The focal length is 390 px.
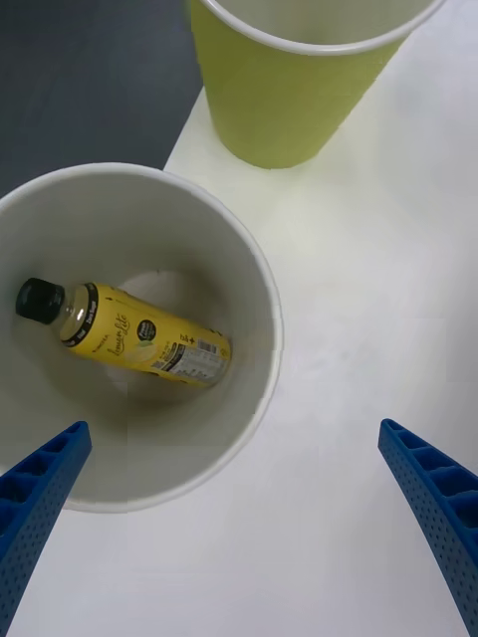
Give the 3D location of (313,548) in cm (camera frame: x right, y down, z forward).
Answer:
(8.7, 26.4, 44.9)

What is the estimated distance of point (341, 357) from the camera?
46.5 cm

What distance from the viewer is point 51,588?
432mm

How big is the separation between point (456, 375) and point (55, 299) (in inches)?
17.62

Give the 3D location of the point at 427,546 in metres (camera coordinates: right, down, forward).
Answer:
(0.223, 0.266, 0.455)

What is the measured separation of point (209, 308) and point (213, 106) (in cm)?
21.2

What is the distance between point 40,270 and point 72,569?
34.6cm

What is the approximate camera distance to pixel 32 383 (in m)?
0.301

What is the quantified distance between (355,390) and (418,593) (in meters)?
0.246

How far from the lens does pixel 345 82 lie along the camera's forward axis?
297 millimetres

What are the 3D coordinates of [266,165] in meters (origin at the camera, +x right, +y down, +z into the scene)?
(0.034, -0.185, 0.467)

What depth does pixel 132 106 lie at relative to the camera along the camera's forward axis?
48.1 cm

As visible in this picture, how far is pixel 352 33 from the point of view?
392 mm

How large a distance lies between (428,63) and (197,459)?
55.7cm

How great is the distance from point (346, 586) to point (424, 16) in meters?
0.543

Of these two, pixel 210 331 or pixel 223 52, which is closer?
pixel 223 52

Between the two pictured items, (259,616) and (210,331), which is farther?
(259,616)

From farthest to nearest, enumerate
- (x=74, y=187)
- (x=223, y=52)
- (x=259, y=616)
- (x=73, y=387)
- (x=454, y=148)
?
(x=454, y=148) > (x=259, y=616) > (x=73, y=387) > (x=223, y=52) > (x=74, y=187)

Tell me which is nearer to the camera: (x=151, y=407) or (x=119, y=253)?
(x=119, y=253)

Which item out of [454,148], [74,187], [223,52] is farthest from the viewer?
[454,148]

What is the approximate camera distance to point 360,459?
0.459 metres

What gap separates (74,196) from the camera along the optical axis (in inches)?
10.03

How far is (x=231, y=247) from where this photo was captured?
26.9cm
